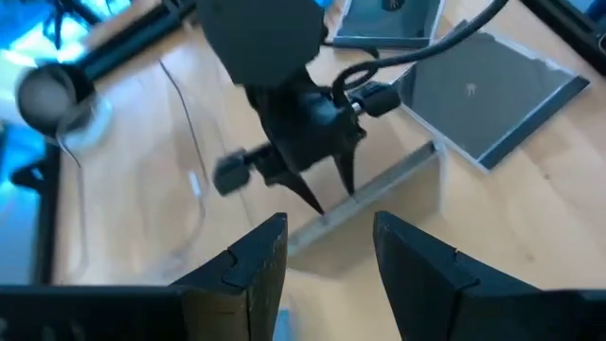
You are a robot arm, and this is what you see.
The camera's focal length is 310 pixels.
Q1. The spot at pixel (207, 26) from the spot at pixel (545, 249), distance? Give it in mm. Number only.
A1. 303

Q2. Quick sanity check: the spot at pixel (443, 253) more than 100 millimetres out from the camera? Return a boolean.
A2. False

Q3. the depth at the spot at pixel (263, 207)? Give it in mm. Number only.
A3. 371

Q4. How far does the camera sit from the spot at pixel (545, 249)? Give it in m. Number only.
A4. 0.252

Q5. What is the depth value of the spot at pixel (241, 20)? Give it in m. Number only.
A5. 0.166

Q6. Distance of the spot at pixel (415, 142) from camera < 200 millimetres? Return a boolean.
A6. False

